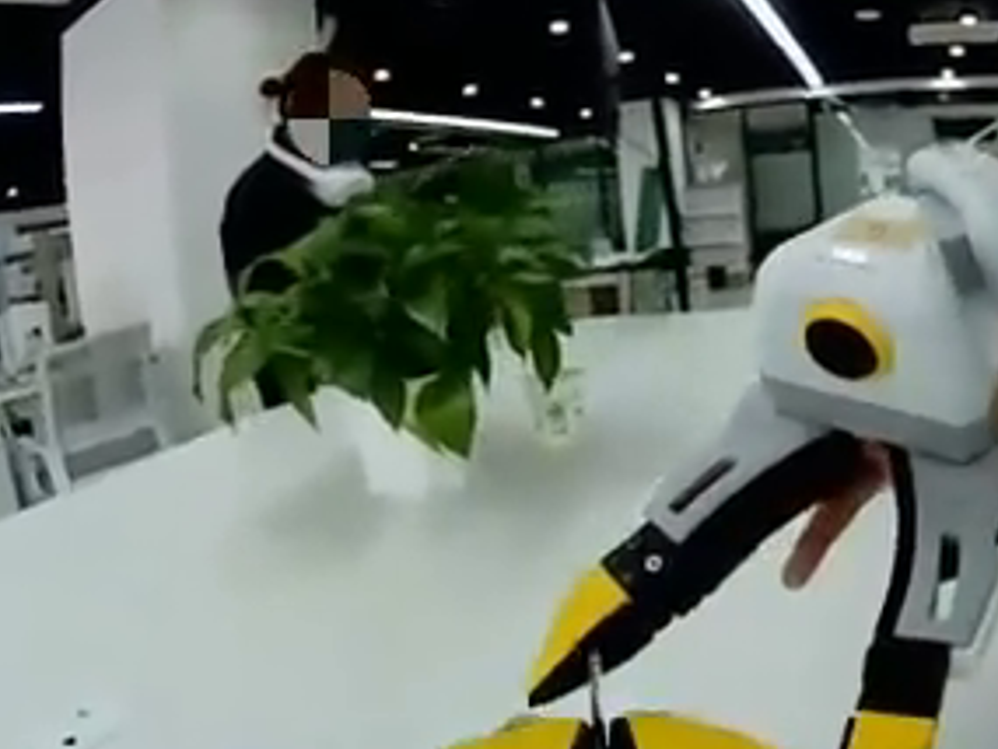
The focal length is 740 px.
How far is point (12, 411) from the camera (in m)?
2.03
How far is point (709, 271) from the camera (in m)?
5.63
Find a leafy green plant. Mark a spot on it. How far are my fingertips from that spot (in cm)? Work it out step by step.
Where the fingertips would meet: at (616, 729), depth: about 11.6 cm
Leafy green plant: at (453, 260), depth: about 63.0 cm
Forward = object depth - fingertip depth = 63.0 - 11.6 = 51.4 cm
Right of the fingertips: about -12.7 cm
Down from the fingertips: about -16.5 cm
Straight-line distance = sqrt(forward^2 + right^2 + down^2) = sqrt(51.4^2 + (-12.7)^2 + (-16.5)^2) = 55.5 cm
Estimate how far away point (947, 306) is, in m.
0.17
